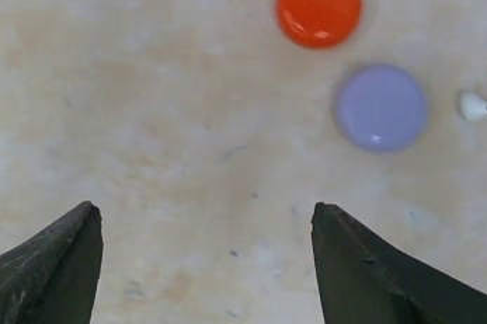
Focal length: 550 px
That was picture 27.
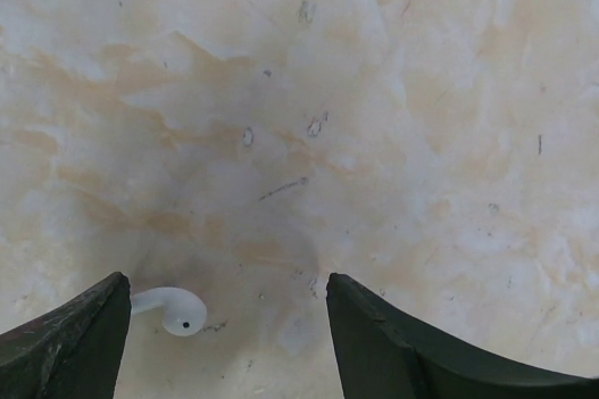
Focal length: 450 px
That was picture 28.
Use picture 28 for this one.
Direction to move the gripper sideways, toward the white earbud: left.
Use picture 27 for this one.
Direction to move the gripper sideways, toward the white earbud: right.
